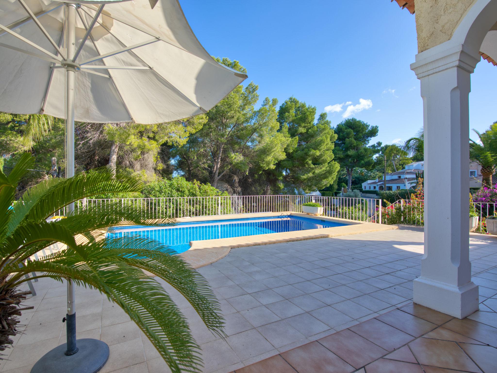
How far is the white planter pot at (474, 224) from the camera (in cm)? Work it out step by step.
Endpoints: (474, 216), (473, 231)
Real span ≈ 39.5 cm
Span in the image = √((474 − 473)² + (231 − 216)²) = 15 px
Focal length ≈ 240 px
Distance = focal length × real span ÷ span in the image = 240 × 39.5 ÷ 15 = 632.0 cm
